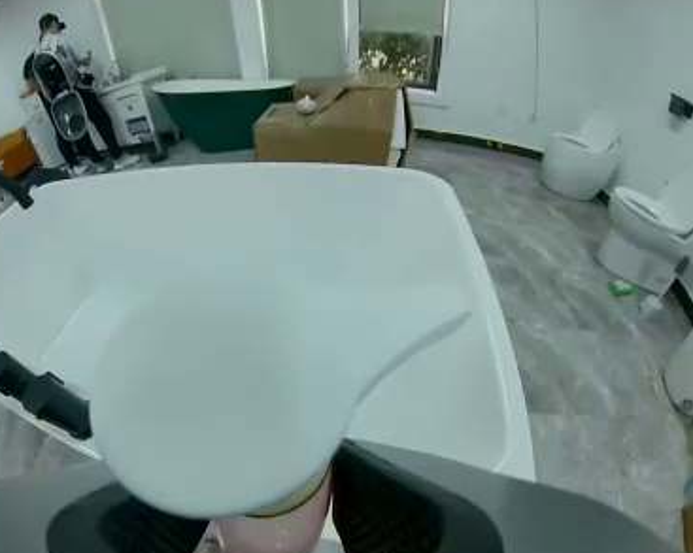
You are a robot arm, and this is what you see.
Q: Which of point (61, 163) and point (191, 210) is the camera farther from?
A: Point (61, 163).
Q: From where the camera sits, does point (204, 251) lie nearer than point (474, 214)?
A: Yes.
Q: Depth estimate for point (306, 140), please. [feet]
A: 4.8ft.
Q: Depth reading at point (197, 46) (feet)?
A: 7.0ft.
Q: What's the distance to point (457, 106) from the camera position (feet)?
A: 8.2ft.
